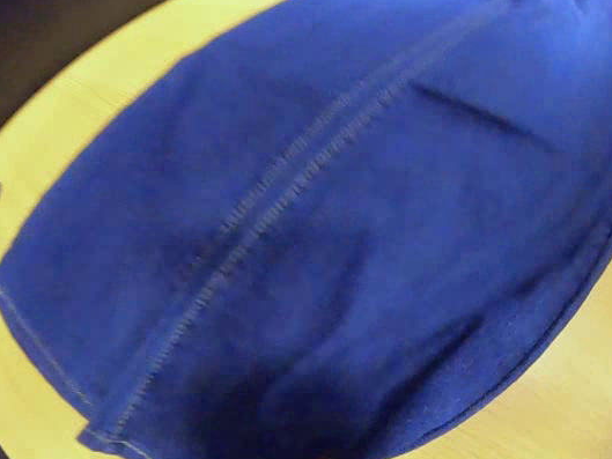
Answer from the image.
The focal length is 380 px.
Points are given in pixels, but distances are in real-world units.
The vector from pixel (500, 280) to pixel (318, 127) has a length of 131 mm.
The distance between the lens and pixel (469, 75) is 205 mm.
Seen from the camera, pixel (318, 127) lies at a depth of 199 mm.
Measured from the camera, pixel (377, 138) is 191 mm away.
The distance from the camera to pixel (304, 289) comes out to 169 mm.
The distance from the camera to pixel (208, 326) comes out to 171 mm.
